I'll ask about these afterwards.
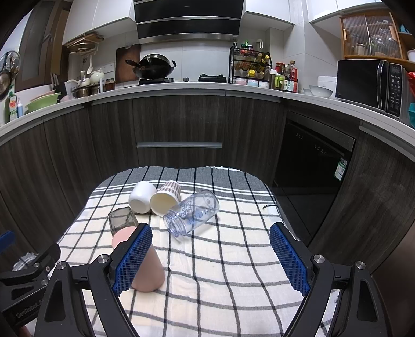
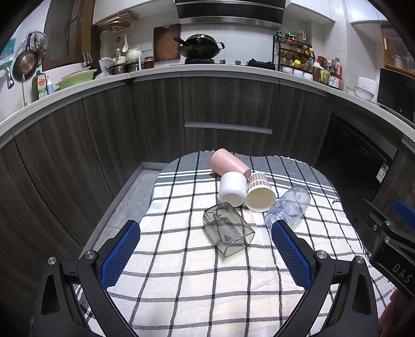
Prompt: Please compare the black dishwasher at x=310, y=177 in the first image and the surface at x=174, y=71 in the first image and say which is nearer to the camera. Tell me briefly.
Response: The black dishwasher at x=310, y=177 in the first image is in front.

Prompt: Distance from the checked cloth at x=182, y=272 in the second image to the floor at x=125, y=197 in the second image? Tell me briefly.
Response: The distance is about 0.992 meters.

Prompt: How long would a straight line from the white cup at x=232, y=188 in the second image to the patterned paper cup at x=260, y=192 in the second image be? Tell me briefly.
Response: About 0.064 meters.

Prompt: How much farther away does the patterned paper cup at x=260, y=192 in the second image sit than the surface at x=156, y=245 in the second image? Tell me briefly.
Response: Close to 0.052 meters.

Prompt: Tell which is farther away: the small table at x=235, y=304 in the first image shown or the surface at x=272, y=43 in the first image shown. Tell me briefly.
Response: The surface at x=272, y=43 in the first image shown is further.

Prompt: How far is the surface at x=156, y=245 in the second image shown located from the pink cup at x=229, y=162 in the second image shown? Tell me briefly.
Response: Close to 0.281 meters.

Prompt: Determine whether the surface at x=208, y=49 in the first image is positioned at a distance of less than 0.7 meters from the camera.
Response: no

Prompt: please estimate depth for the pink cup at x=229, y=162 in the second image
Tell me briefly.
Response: That's 0.431 meters.

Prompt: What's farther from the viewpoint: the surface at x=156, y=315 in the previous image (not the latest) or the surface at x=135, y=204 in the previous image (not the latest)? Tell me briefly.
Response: The farther one is the surface at x=135, y=204 in the previous image (not the latest).

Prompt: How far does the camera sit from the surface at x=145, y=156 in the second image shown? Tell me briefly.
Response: 1.238 meters.

